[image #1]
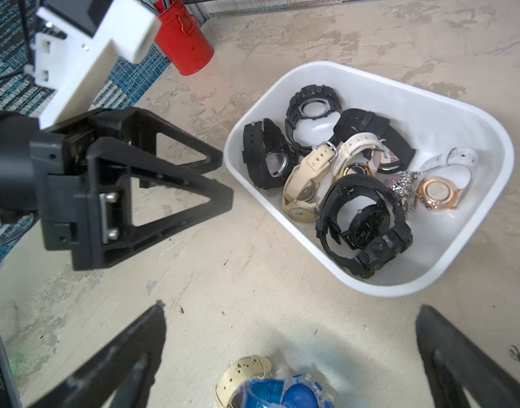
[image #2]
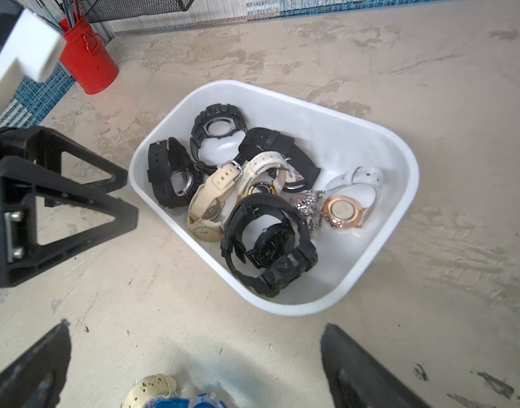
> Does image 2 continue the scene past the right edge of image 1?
Yes.
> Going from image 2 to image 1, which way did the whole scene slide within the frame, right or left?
Right.
